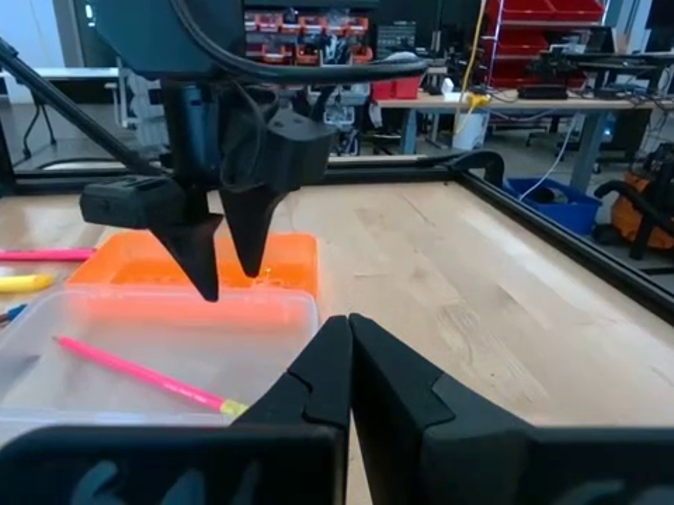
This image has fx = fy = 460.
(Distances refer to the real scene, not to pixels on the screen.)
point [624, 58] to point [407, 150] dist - 189.6 cm
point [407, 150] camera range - 266.3 cm
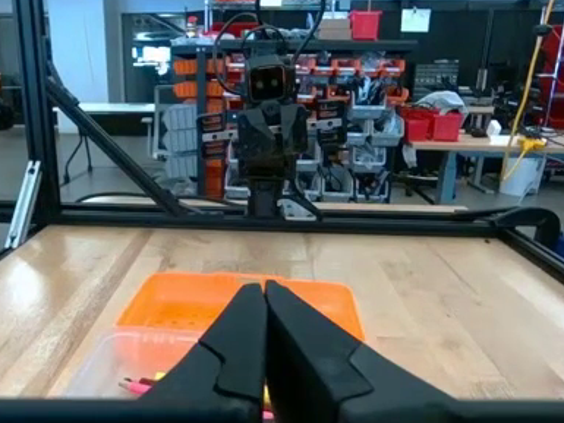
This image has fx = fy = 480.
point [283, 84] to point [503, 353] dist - 37.5 cm
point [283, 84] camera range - 59.3 cm
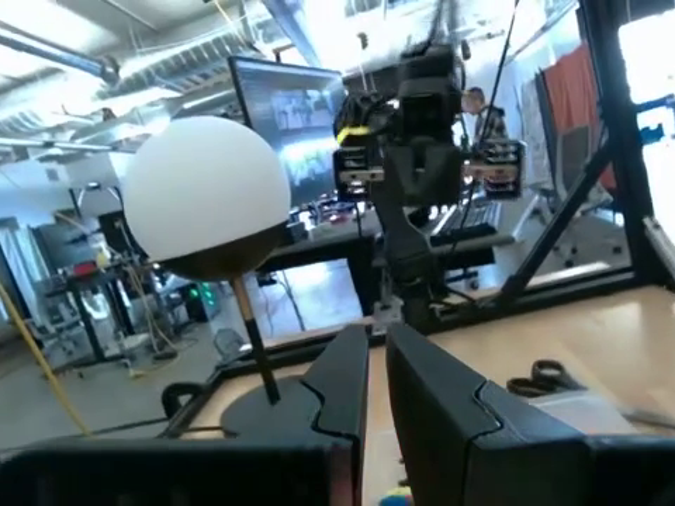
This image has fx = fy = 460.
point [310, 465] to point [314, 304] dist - 356.9 cm
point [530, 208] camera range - 129.7 cm
